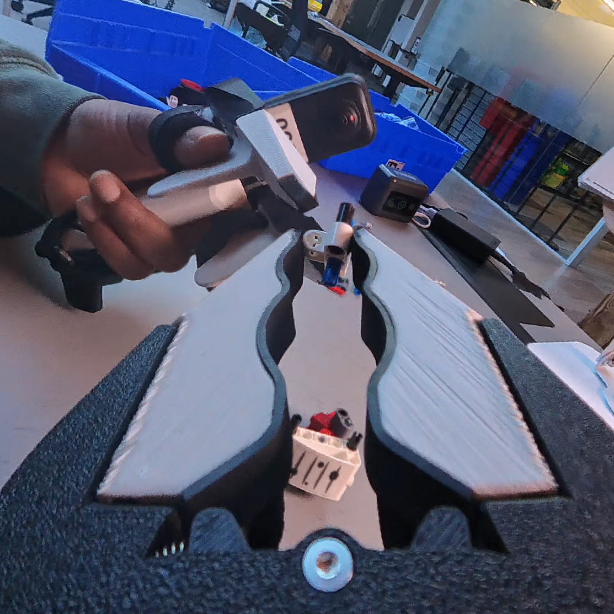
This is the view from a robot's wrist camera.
distance from camera to the point at x=582, y=59? Measure in metres. No need to be exact.
3.88
Taking 0.4 m as the threshold, is the point at x=208, y=52 beyond it from the camera?
Yes
Is the point at x=38, y=50 further away from the camera than the point at x=251, y=569?
Yes
